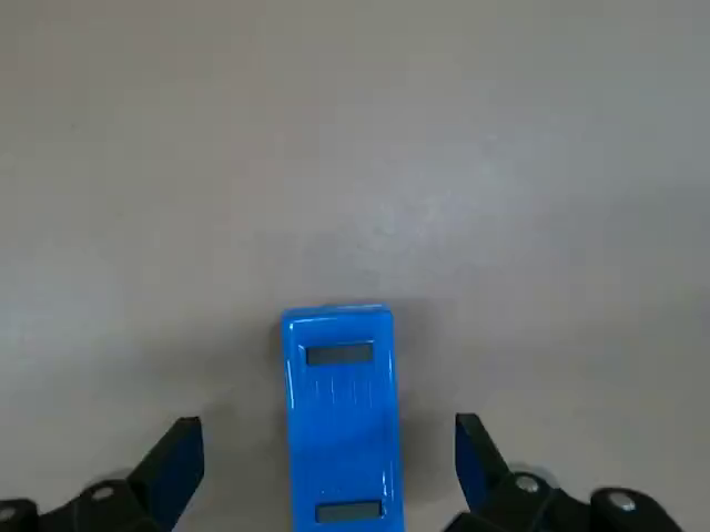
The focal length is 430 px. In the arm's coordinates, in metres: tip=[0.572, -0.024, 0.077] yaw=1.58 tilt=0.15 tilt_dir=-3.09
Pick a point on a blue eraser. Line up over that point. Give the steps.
Blue eraser: at (336, 399)
Going straight down, the gripper lands at: (338, 391)
Offset right in the image ≈ -0.001 m
Offset up in the image ≈ -0.003 m
Image right, in the arm's axes = (cos(yaw), sin(yaw)) = (cos(1.58), sin(1.58)) = (-0.009, 1.000)
Image up, in the arm's axes = (-sin(yaw), cos(yaw)) = (-1.000, -0.009)
Move = offset right · image right + offset up · image up = -0.001 · (-0.009, 1.000) + (-0.003) · (-1.000, -0.009) = (0.003, -0.001) m
Goal = tip + move = (0.572, -0.024) + (0.003, -0.001) = (0.575, -0.025) m
Length of the move = √(0.003² + (-0.001)²) = 0.003 m
Lined up before the move (within 0.02 m)? 0.003 < 0.02, so yes
